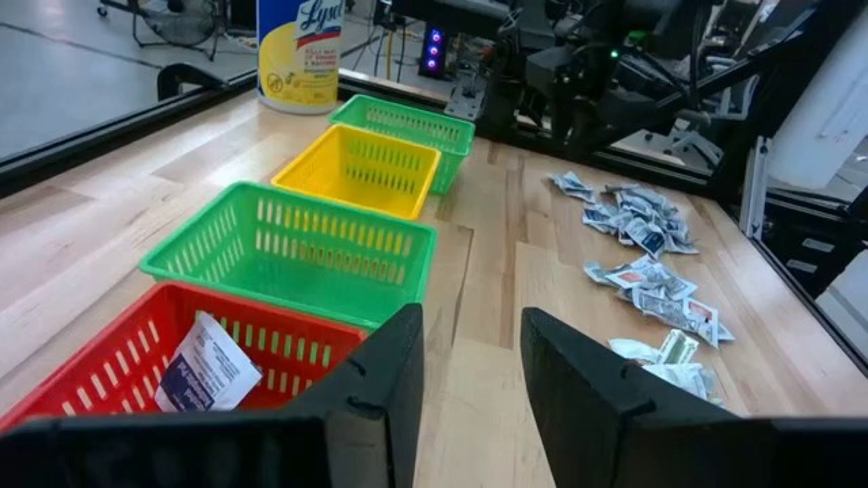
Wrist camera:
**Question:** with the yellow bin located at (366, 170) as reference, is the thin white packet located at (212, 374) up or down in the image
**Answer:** down

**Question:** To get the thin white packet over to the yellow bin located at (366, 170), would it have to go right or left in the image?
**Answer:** right

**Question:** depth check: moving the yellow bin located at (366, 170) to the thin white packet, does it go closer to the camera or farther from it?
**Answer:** closer

